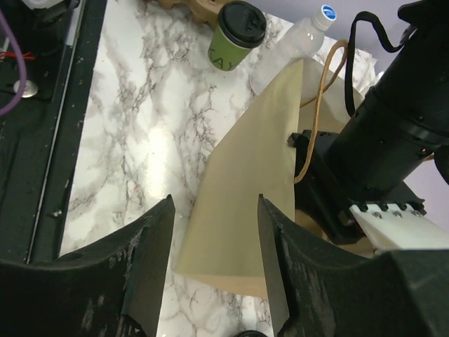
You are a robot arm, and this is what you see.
To center on the cream paper bag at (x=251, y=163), the arm must translate right.
Lining my fingers up with the olive-green cup takes a sideways move of 3.1 cm to the right.
Ignoring sideways offset, the cream paper bag is ahead of the fingertips along the approach axis by 10.8 cm.
